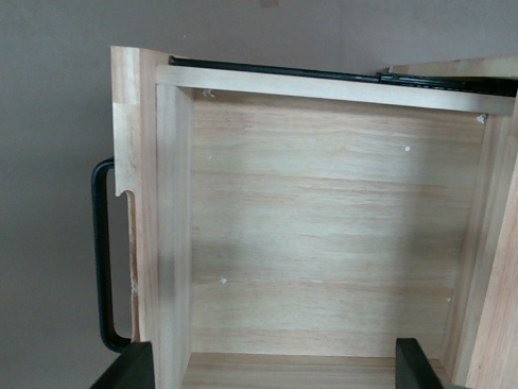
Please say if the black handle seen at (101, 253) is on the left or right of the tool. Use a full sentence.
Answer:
In this image, the black handle seen at (101, 253) sits on the gripper's left.
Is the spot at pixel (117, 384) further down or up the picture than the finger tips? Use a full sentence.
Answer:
The spot at pixel (117, 384) is further down in the picture.
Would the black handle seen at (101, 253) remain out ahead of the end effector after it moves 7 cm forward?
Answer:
yes
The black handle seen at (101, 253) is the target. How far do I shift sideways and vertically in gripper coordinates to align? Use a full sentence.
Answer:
The alignment correction needed for the black handle seen at (101, 253) in the tool frame is 14.7 cm left and 2.1 cm down.
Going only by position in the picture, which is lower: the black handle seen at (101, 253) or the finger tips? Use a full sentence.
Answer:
The finger tips are lower in the picture.
